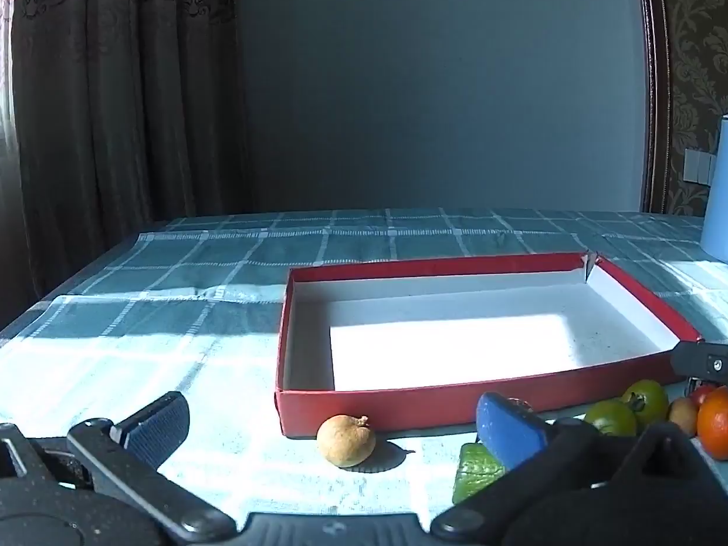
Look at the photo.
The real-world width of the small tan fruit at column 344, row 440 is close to 0.029 meters.
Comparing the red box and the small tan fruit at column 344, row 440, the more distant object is the red box.
